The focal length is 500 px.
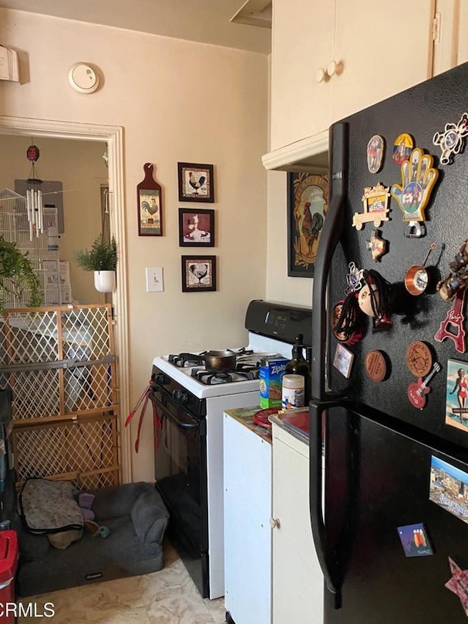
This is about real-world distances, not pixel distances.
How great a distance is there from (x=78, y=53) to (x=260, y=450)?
2.04 metres

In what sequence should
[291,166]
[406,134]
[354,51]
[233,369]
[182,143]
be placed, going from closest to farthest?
1. [406,134]
2. [354,51]
3. [291,166]
4. [233,369]
5. [182,143]

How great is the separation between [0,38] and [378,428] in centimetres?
239

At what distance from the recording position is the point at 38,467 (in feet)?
8.51

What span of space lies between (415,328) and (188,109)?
2190 mm

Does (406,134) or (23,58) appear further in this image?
(23,58)

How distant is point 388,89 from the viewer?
1120 mm

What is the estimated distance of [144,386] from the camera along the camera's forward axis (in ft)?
8.72

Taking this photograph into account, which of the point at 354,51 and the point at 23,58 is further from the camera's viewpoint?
the point at 23,58

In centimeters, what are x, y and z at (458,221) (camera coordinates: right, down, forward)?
(32, -13, 71)

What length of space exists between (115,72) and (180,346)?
143cm

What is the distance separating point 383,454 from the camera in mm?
860

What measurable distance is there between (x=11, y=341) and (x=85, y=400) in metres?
0.48

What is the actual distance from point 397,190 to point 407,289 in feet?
0.55

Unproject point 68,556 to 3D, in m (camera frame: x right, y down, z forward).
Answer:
(-0.73, 1.08, 2.20)

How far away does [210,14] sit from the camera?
7.51ft

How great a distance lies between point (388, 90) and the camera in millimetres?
1120

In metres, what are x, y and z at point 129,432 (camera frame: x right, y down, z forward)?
(-0.56, 0.64, 2.66)

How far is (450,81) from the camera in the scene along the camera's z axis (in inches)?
28.0

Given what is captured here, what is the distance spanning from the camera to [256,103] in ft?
9.02

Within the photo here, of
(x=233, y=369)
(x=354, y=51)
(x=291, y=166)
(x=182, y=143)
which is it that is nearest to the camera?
(x=354, y=51)

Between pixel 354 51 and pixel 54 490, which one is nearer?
pixel 354 51

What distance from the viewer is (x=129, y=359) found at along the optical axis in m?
2.61
